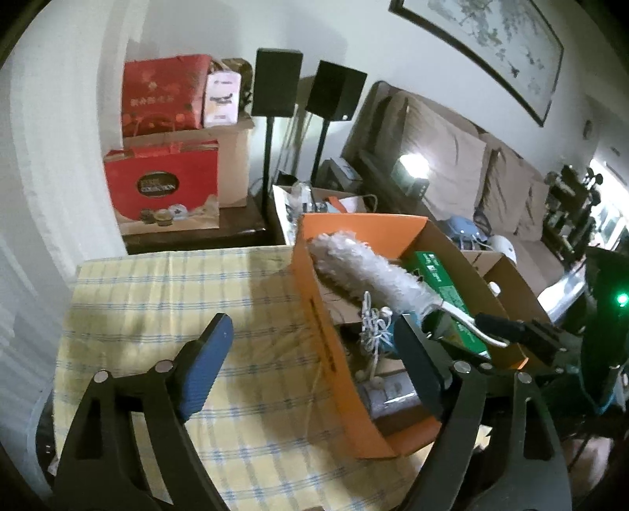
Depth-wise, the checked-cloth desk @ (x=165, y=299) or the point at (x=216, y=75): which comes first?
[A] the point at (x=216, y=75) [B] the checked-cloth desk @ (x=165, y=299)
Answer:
B
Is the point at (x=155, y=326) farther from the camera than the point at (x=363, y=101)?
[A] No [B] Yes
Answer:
A
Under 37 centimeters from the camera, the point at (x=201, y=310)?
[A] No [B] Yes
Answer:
B
